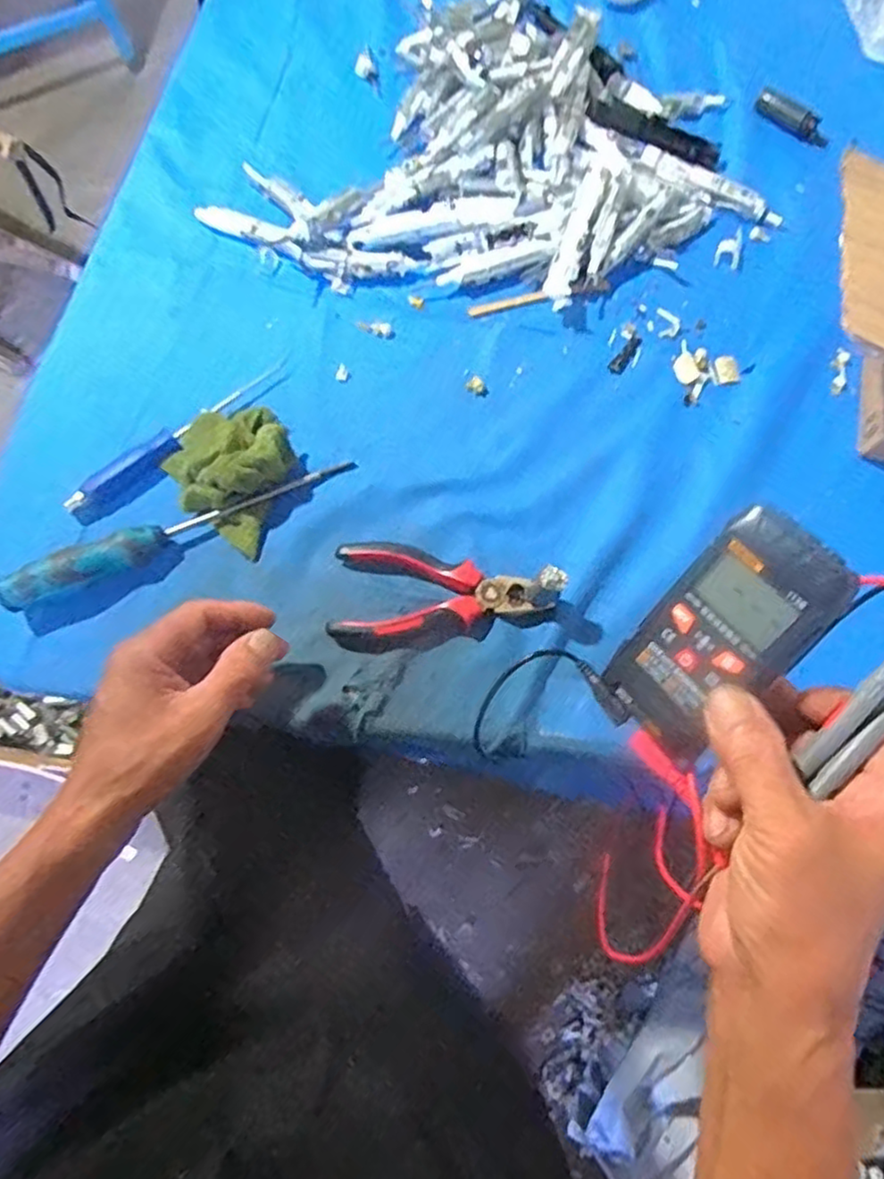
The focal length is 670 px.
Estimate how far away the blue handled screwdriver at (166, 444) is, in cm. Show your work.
Edge pixels: (69, 513), (282, 367)
Actual size across the view: about 19.9 cm
Size in the image = sqrt((282 - 69)^2 + (513 - 367)^2) = 258 px
Distance from the camera = focal length * actual size / size in the image = 670 * 19.9 / 258 = 51.7 cm
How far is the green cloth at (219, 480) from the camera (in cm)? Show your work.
Edge pixels: (268, 407), (188, 515)
Actual size across the view: about 9.9 cm
Size in the image = sqrt((268 - 188)^2 + (515 - 407)^2) = 134 px
Distance from the camera = focal length * actual size / size in the image = 670 * 9.9 / 134 = 49.5 cm
